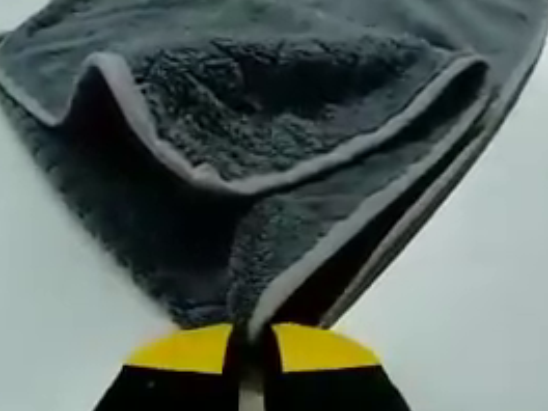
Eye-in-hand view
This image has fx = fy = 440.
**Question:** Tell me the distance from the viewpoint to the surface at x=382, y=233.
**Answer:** approx. 15.6 cm

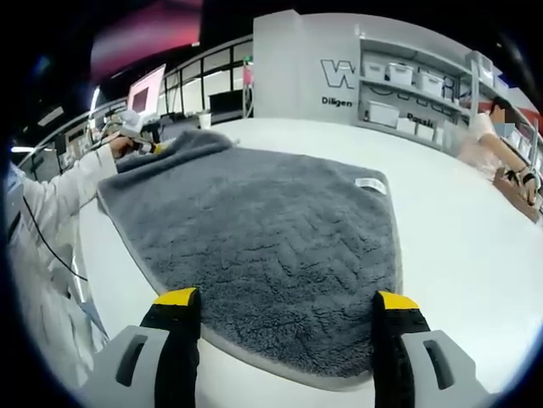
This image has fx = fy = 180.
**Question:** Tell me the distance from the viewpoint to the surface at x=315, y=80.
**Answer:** approx. 246.7 cm

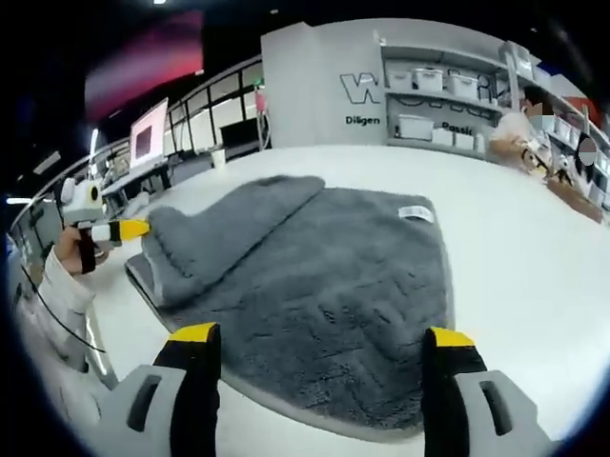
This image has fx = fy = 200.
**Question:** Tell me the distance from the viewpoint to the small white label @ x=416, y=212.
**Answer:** approx. 25.5 cm

